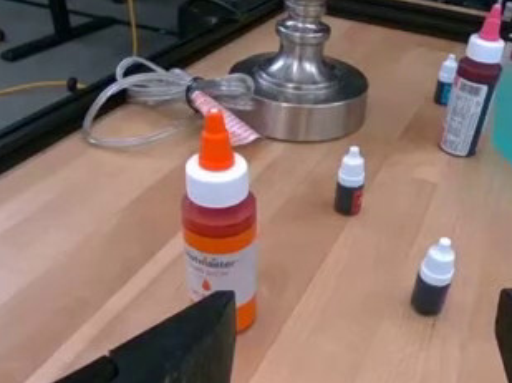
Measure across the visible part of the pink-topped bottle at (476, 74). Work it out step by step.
Actual span: about 11.9 cm
Endpoints: (452, 154), (498, 7)
Span in the image = sqrt((498 - 452)^2 + (154 - 7)^2) = 154 px
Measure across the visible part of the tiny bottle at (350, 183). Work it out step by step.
Actual span: about 4.9 cm
Endpoints: (346, 215), (355, 146)
Span in the image = sqrt((355 - 346)^2 + (215 - 146)^2) = 70 px
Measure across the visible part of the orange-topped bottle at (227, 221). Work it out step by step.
Actual span: about 3.3 cm
Endpoints: (183, 221), (256, 221)
Span in the image = 256 - 183 = 73 px
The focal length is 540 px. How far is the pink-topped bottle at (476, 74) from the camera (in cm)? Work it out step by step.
Depth = focal length * actual span / span in the image = 540 * 11.9 / 154 = 41.7 cm
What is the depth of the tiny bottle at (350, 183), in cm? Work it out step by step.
Depth = focal length * actual span / span in the image = 540 * 4.9 / 70 = 37.8 cm
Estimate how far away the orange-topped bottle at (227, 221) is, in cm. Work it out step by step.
Depth = focal length * actual span / span in the image = 540 * 3.3 / 73 = 24.4 cm
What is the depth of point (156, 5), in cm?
352.4
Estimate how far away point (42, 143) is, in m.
0.41
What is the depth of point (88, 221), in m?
0.35
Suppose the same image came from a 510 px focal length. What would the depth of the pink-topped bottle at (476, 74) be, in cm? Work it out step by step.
Depth = focal length * actual span / span in the image = 510 * 11.9 / 154 = 39.4 cm
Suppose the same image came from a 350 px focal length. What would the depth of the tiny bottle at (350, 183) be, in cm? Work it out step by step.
Depth = focal length * actual span / span in the image = 350 * 4.9 / 70 = 24.5 cm
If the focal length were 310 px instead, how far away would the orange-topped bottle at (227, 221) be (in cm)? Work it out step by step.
Depth = focal length * actual span / span in the image = 310 * 3.3 / 73 = 14.0 cm
